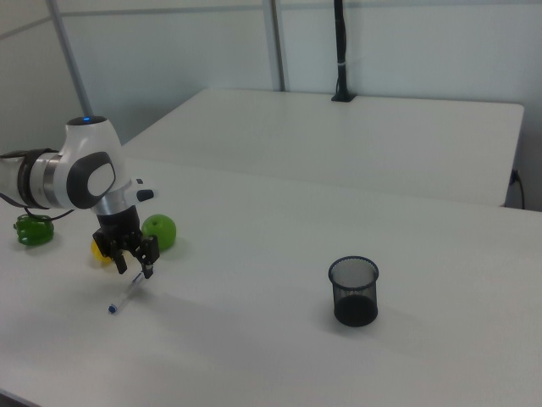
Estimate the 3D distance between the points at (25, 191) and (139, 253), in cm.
26.4
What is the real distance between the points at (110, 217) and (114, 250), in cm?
10.3
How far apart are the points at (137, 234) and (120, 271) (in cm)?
12.2
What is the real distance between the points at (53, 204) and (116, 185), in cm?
12.3
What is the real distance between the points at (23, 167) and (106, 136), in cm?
14.5
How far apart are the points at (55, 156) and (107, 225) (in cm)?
18.3
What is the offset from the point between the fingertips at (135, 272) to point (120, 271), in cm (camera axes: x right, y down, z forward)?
-3.3, -0.2, 0.1
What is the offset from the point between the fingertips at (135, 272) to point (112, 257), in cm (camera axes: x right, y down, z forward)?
-4.5, -3.5, -1.9
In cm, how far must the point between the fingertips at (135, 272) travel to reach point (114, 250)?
7.4
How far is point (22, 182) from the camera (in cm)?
86.0
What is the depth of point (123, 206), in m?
0.977
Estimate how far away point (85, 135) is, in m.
0.884
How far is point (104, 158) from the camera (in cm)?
89.3
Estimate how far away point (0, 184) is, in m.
0.834
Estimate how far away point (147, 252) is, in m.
1.034
